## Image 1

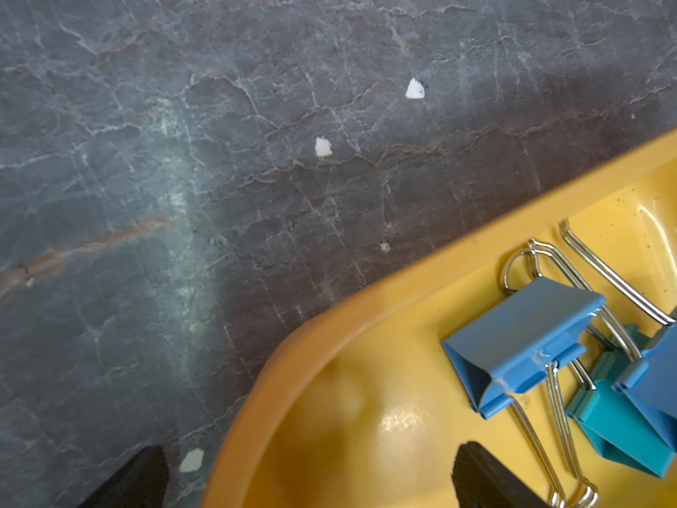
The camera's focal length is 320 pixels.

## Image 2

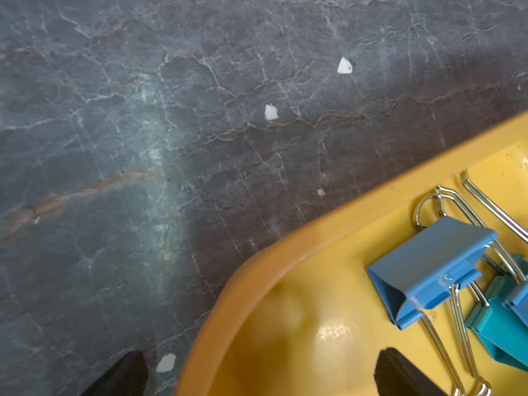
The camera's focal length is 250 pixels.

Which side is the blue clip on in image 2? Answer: right
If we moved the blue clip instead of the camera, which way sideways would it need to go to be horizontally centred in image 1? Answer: left
